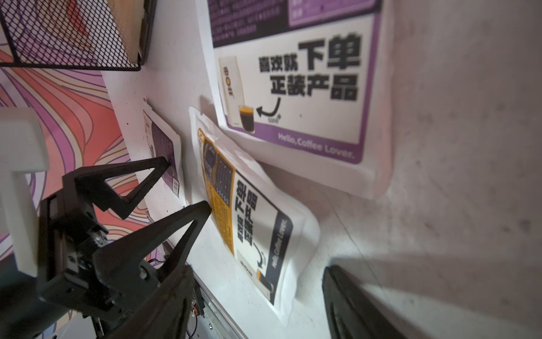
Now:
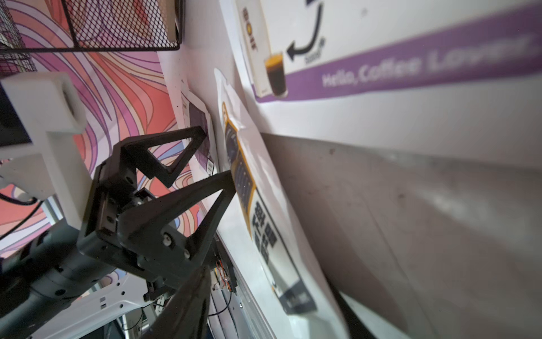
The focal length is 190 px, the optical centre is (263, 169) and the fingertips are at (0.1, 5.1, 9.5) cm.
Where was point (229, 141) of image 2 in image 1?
[206, 154]
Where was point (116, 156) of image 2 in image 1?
[70, 189]
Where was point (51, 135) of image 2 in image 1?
[15, 175]
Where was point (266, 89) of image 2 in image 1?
[238, 124]
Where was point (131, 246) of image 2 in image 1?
[111, 283]
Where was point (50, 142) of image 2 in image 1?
[13, 182]
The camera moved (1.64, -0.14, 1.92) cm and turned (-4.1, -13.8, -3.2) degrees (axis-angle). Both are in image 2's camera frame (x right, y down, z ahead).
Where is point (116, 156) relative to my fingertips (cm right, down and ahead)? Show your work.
In image 1: (70, 189)
Lens distortion: small
Corrected for the turn = (70, 189) rotated by (4.1, 13.8, 3.2) degrees = (146, 165)
Disparity in x = 146 − 116 = 30 px
Pixels from centre = 146 − 263 = -117 px
Depth = (focal length × move right − pixels from centre × move ahead) / disparity = (190 × 1.64 − (-117) × 1.92) / 30 = (311.6 − (-224.64)) / 30 = 536.24 / 30 = 17.9 cm
Right of the camera = (x − centre x) × depth / focal length = (116 − 263) × 17.9 / 190 = -13.8 cm
Down from the camera = (y − centre y) × depth / focal length = (156 − 169) × 17.9 / 190 = -1.2 cm
Offset = (right, down, depth) − fingertips = (-13.8, -1.2, 17.9) − (0.1, 5.1, 9.5) = (-13.9, -6.3, 8.4) cm
Between the fingers? no
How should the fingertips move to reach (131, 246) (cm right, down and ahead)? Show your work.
In image 1: (111, 283)
Lens distortion: small
Corrected for the turn = (111, 283) rotated by (4.1, 13.8, 3.2) degrees = (174, 245)
Disparity in x = 174 − 131 = 43 px
Pixels from centre = 174 − 263 = -89 px
Depth = (focal length × move right − pixels from centre × move ahead) / disparity = (190 × 1.64 − (-89) × 1.92) / 43 = (311.6 − (-170.88)) / 43 = 482.48 / 43 = 11.2 cm
Right of the camera ≈ -7.8 cm
Down from the camera ≈ 4.3 cm
Offset = (right, down, depth) − fingertips = (-7.8, 4.3, 11.2) − (0.1, 5.1, 9.5) = (-7.9, -0.8, 1.7) cm
Between the fingers? no
